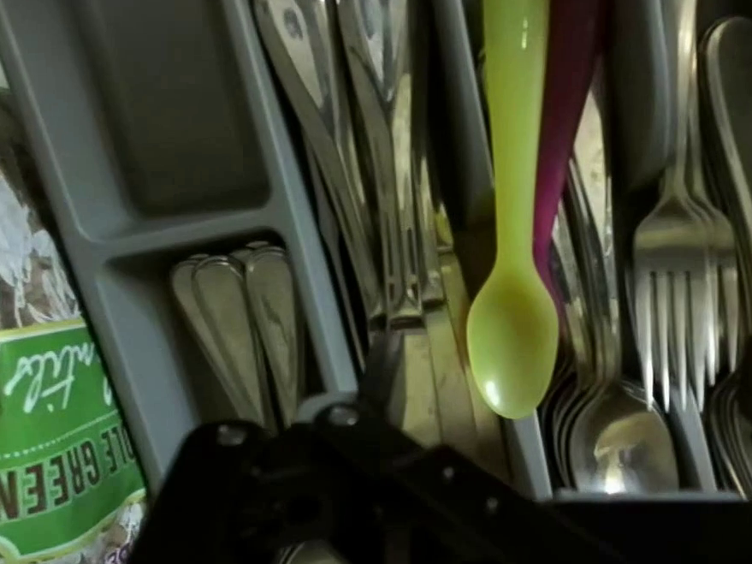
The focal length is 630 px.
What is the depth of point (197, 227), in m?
0.20
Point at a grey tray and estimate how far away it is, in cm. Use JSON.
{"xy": [134, 63], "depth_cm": 22.0}
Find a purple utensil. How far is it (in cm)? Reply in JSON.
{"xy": [579, 12], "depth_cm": 20.9}
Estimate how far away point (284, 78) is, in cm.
19.9
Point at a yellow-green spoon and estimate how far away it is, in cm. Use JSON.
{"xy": [511, 318], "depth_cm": 22.2}
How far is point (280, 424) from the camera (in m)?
0.24
